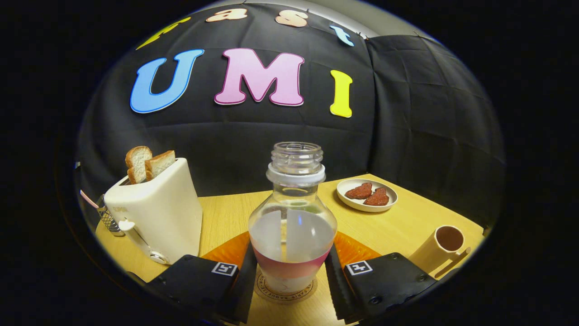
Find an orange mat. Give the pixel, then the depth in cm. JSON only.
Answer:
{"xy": [226, 251], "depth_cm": 9.0}

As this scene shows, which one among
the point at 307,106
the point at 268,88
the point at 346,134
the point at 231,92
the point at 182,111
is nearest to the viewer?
the point at 182,111

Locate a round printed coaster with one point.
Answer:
[264, 290]

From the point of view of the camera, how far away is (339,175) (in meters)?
0.782

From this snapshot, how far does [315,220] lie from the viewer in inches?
3.41

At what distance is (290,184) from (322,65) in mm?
752

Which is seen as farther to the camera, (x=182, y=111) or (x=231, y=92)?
(x=231, y=92)

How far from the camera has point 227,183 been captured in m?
0.494

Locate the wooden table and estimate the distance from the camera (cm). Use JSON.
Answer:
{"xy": [397, 226], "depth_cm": 27.5}

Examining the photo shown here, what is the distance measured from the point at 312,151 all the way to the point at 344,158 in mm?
740

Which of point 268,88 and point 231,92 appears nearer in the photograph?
point 231,92

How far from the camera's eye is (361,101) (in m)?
0.726

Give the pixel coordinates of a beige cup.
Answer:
[441, 248]

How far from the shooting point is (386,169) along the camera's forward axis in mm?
872

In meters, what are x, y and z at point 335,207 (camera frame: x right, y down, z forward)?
(0.116, 0.120, 0.385)

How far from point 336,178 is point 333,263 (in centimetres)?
72.9

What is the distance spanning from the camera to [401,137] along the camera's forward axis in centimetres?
75.2

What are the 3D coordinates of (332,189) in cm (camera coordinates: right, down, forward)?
(13.8, 8.2, 50.2)

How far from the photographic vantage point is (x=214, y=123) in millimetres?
417

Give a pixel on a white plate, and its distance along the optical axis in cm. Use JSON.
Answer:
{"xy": [367, 194], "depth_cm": 41.2}

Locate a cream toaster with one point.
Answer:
(158, 211)

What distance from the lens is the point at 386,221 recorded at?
11.85 inches

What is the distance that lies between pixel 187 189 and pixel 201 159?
0.782 ft
